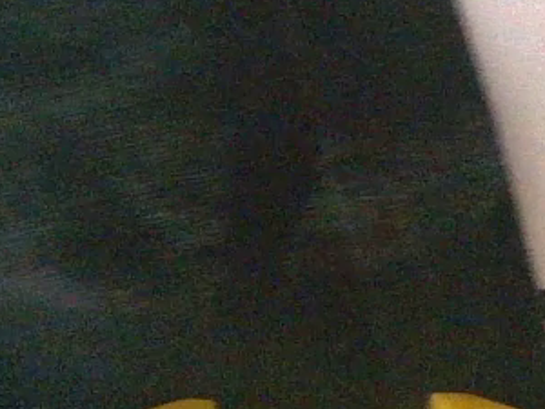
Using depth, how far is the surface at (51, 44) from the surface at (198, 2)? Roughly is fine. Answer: 2cm
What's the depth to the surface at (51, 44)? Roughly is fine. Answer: 10cm
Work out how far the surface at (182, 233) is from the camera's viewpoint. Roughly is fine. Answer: 10cm
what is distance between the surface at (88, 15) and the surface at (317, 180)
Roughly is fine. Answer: 4cm
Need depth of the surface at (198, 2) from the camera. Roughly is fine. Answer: 9cm
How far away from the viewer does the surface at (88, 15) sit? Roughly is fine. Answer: 10cm
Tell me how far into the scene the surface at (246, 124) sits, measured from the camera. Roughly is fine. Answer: 9cm
